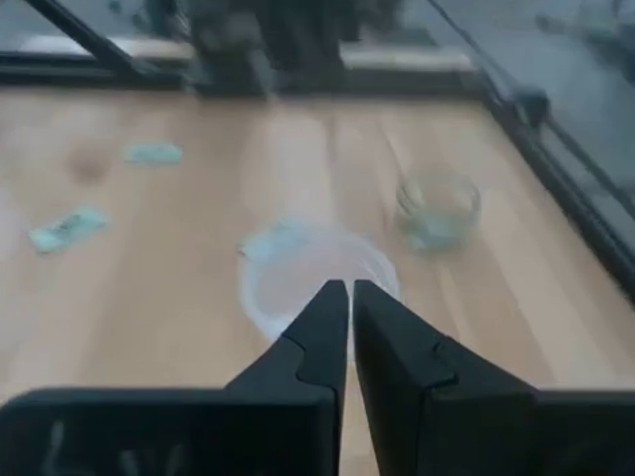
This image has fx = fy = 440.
Looking at this photo, would you say pixel x=245, y=100 is nearer to the camera than pixel x=452, y=61? -> Yes
Looking at this photo, would you say pixel x=622, y=235 is nearer to the camera than pixel x=16, y=361? -> No
please estimate depth for pixel x=261, y=82 -> ~60.2 cm
For this image, determine the depth of pixel x=69, y=31. -> ~54.2 cm
